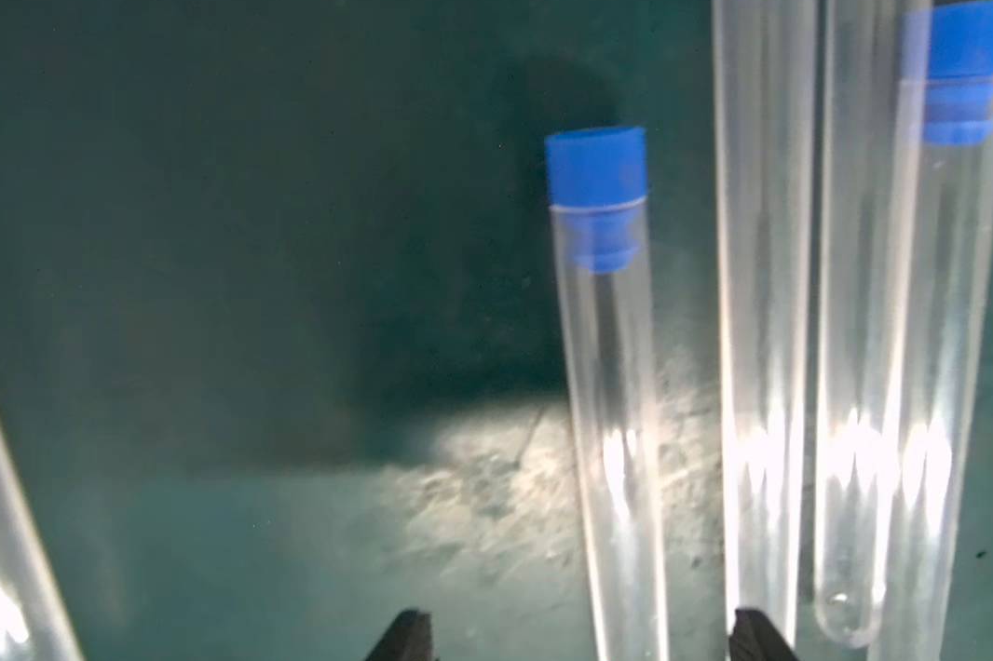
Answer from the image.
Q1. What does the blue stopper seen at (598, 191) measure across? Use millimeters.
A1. 15mm.

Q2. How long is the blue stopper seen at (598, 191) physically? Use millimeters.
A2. 23mm.

